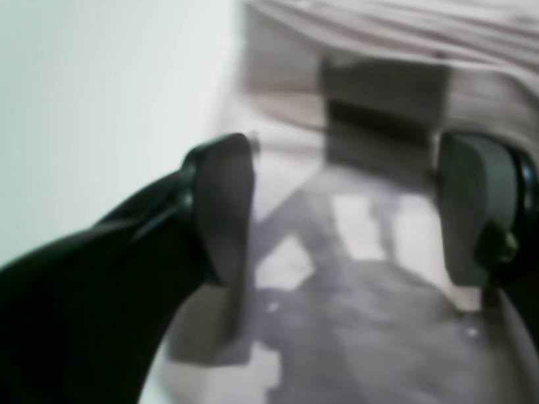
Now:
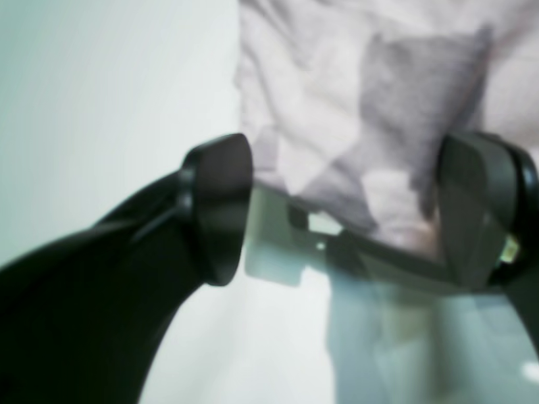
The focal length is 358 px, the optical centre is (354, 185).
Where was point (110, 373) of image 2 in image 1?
on the gripper
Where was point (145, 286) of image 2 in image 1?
on the gripper
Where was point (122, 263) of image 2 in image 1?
on the gripper
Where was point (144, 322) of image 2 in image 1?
on the gripper
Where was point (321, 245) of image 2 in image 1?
hidden
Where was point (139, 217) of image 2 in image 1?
on the gripper
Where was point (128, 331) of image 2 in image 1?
on the gripper
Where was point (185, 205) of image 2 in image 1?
on the gripper
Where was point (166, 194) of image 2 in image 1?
on the gripper
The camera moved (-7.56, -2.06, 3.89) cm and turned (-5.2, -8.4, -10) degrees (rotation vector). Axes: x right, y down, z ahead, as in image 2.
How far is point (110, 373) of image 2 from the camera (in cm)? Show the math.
Match in image 1: it moves with the camera, so can't triangulate
Depth ≈ 6.1 cm
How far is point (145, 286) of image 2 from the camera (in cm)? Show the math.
Match in image 1: it moves with the camera, so can't triangulate
Depth ≈ 6.8 cm
